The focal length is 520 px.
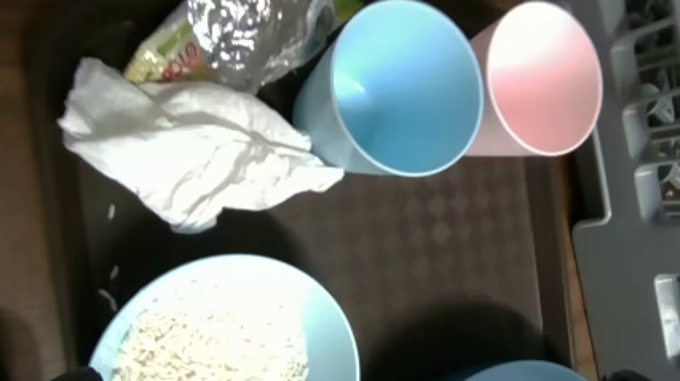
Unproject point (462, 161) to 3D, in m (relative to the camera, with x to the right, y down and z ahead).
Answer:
(0.079, -0.018, 0.334)

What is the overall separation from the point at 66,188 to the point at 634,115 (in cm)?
32.1

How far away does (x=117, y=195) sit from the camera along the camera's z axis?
0.834 feet

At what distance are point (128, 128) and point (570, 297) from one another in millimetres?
304

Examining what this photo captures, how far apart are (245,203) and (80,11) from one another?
0.12 metres

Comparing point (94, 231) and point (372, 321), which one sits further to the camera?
point (372, 321)

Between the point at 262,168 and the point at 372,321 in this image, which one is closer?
the point at 262,168

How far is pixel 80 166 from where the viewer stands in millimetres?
249

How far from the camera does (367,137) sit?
0.30m

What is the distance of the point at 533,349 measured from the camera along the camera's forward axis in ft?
1.14

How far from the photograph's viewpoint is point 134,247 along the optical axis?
0.837 ft

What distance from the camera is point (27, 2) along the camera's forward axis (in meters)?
0.25

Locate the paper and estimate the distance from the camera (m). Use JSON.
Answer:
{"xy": [195, 142], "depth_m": 0.240}

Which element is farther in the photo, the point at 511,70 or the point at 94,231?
the point at 511,70

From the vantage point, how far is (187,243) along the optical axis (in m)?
0.27

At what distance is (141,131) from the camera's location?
0.759 feet

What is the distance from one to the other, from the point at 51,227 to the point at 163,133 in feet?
0.23

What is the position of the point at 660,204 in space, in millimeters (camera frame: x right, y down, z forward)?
(199, 9, 315)
